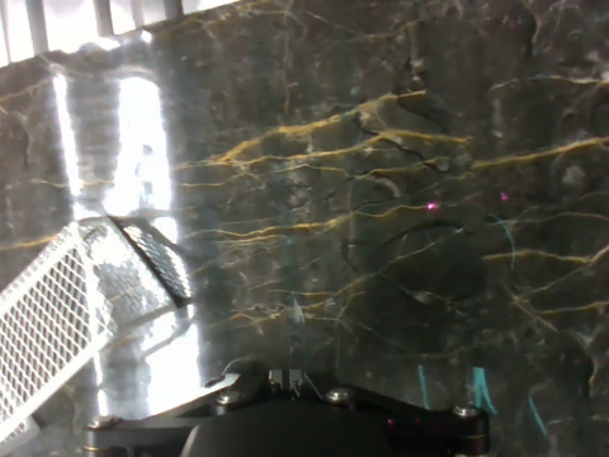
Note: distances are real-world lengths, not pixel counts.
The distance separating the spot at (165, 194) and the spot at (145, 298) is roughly 56 mm.
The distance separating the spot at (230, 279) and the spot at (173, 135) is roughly 81 mm.
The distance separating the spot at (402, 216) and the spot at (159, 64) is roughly 148 mm.
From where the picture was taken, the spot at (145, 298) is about 282 mm away.
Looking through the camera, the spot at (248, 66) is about 286 mm away.
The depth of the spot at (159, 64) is 297 mm.
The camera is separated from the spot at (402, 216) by 271 mm.
